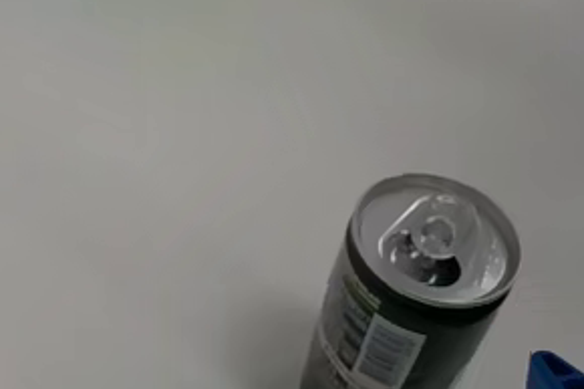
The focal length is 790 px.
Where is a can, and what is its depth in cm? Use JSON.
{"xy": [401, 325], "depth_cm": 23.4}
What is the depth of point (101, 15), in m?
0.484
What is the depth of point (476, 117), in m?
0.444
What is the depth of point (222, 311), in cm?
33.6
